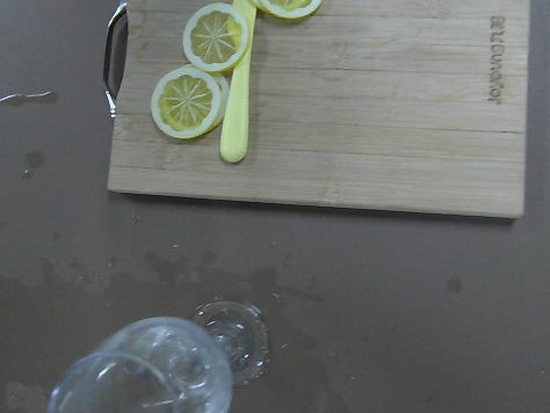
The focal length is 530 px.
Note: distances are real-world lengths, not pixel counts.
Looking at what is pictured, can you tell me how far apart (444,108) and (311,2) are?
13.5cm

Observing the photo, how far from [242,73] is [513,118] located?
213 millimetres

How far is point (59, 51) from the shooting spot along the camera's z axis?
1.583 feet

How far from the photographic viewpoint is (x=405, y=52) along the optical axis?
41.3cm

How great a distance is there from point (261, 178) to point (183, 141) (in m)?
0.07

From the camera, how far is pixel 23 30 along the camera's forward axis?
1.609 feet

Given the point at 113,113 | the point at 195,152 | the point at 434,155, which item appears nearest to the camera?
the point at 434,155

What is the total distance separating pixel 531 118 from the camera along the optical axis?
0.41 meters

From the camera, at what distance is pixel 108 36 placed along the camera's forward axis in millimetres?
470

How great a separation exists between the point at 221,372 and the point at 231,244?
158mm

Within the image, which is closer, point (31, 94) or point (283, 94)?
point (283, 94)

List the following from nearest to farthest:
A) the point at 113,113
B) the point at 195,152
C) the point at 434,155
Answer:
1. the point at 434,155
2. the point at 195,152
3. the point at 113,113

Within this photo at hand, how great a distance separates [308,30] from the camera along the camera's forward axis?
42.7 centimetres

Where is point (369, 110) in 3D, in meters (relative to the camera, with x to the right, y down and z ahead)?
(0.074, -0.076, 0.414)

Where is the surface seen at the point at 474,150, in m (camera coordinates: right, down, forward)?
(0.152, -0.042, 0.398)

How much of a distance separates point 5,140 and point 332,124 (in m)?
0.29

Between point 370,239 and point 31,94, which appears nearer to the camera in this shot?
point 370,239

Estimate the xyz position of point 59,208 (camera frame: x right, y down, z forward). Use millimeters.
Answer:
(-187, 1, 470)

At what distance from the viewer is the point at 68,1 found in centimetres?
48.4

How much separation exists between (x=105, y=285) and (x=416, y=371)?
0.26 metres

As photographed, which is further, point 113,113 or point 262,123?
point 113,113

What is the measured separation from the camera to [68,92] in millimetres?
478

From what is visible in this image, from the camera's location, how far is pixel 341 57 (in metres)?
0.42
